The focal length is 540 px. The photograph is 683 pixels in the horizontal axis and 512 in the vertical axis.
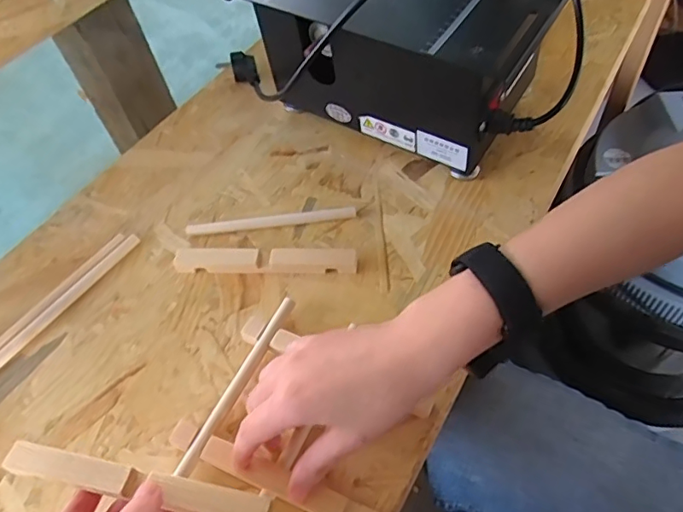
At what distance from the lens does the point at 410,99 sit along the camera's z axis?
0.448 m

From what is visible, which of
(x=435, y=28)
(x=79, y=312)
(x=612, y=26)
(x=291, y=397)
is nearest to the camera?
(x=291, y=397)

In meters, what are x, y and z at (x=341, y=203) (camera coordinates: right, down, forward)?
(0.001, -0.049, 0.495)

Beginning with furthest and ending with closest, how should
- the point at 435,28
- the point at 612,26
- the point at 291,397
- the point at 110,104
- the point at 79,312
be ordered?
1. the point at 110,104
2. the point at 612,26
3. the point at 79,312
4. the point at 435,28
5. the point at 291,397

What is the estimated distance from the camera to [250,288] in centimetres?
45.9

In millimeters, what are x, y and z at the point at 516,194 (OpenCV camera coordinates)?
(161, -58, 481)

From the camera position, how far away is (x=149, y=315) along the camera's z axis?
453 millimetres

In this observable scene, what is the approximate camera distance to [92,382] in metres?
0.426

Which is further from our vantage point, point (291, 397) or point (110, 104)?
point (110, 104)

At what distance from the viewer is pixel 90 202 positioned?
0.527m

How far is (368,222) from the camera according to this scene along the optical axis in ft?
1.576

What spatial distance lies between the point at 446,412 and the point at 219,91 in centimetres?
42.1

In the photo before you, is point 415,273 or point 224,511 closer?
point 224,511

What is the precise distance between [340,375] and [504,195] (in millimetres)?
257

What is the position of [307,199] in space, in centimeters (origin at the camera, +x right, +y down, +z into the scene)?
(-3.0, -5.4, 50.4)

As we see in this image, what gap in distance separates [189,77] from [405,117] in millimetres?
1348

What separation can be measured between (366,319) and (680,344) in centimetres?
38.2

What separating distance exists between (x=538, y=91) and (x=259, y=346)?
39.2 cm

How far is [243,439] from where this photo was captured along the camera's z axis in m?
0.333

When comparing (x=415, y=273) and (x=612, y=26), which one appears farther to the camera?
(x=612, y=26)

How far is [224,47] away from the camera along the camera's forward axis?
1.624 metres

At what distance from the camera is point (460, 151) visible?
0.467 m

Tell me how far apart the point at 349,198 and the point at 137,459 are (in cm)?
26.2
